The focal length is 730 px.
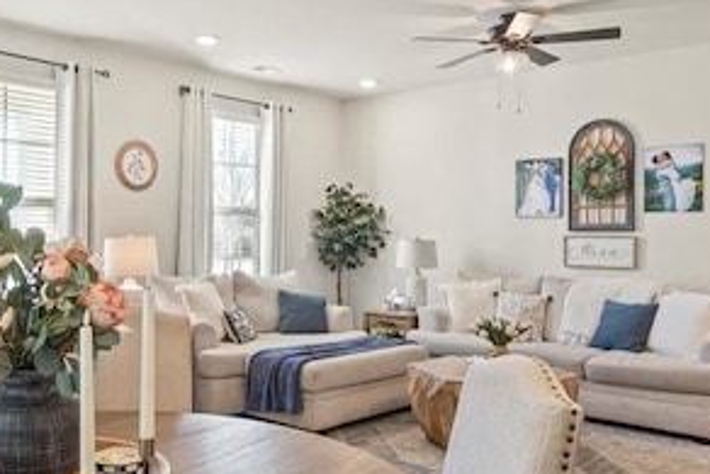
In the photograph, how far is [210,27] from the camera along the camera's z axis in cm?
486

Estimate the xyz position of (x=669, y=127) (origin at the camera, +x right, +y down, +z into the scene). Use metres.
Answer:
(2.30, -0.81, 5.68)

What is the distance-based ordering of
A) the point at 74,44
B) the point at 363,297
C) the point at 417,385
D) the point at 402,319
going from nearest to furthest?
the point at 417,385, the point at 74,44, the point at 402,319, the point at 363,297

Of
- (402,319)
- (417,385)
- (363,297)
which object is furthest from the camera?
(363,297)

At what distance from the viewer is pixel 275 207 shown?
6.73 metres

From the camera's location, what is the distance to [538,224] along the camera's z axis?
20.7 ft

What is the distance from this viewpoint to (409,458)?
4.06 meters

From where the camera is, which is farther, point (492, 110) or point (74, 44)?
point (492, 110)

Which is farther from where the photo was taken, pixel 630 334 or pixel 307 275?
pixel 307 275

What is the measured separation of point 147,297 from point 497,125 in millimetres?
5780

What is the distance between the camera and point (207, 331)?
473 centimetres

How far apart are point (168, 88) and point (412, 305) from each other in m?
2.86

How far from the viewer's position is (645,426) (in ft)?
15.7

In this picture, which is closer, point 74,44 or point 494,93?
point 74,44

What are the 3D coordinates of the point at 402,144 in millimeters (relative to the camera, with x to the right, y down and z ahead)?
(430, -899, 7175)

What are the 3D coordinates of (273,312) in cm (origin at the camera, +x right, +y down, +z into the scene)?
(-65, 59, 562)

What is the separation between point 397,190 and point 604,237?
2036 millimetres

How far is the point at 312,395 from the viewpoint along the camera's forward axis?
14.5 feet

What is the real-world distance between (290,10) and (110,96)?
1.69 m

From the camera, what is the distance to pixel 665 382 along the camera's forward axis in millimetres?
4650

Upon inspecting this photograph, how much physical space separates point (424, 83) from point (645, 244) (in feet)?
7.83

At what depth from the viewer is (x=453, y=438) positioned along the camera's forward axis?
155cm

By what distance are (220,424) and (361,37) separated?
12.6 feet
